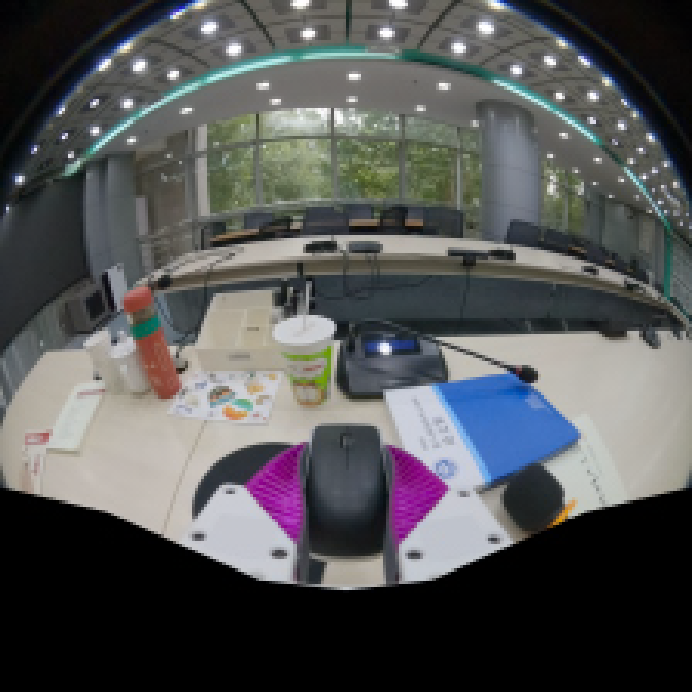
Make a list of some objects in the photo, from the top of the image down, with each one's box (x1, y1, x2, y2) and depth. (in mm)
red bottle: [124, 287, 182, 399]; 423 mm
beige desk organizer: [195, 290, 284, 371]; 552 mm
green and white paper cup: [272, 315, 337, 408]; 363 mm
black conference microphone: [346, 318, 538, 383]; 401 mm
white bottle: [111, 331, 151, 395]; 398 mm
colorful sticker sheet: [170, 371, 281, 423]; 468 mm
blue and white book: [386, 374, 581, 488]; 343 mm
white paper: [386, 386, 485, 491]; 357 mm
black round object: [192, 442, 293, 516]; 333 mm
black round object: [504, 463, 565, 531]; 200 mm

